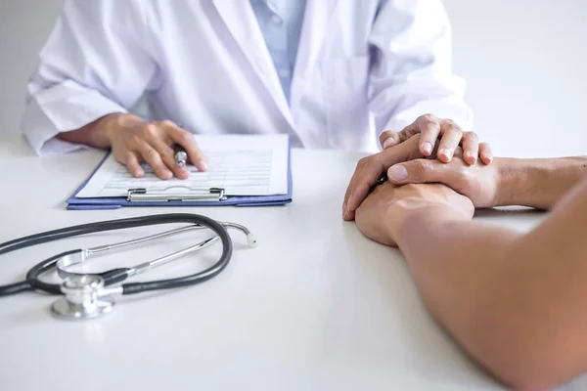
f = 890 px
Point [198, 77] vs the blue clipboard @ [226, 201]: is the first one farther from the camera? Answer yes or no. Answer: yes
how far away is the metal clip on clipboard @ [175, 197] from the camera in this shot
[inches] Answer in a sentence. Answer: The scene depth at the metal clip on clipboard @ [175, 197] is 35 inches.
Where along the depth axis is the paper form @ [223, 170], counting from the camera? [inches] Answer in a sentence. Answer: From the lens, the paper form @ [223, 170] is about 38 inches away.
Is point [191, 100] more in the foreground than the stethoscope chest piece @ [83, 298]? Answer yes or no. Answer: no
Is the distance from the camera to point [437, 75] smaller than the distance from the camera to point [26, 251]? Answer yes or no. Answer: no
what is distance between the paper form @ [223, 170] and the stethoscope chest piece @ [83, 298]
[inches] Answer in a sentence. Answer: The actual distance between the paper form @ [223, 170] and the stethoscope chest piece @ [83, 298] is close to 12 inches.
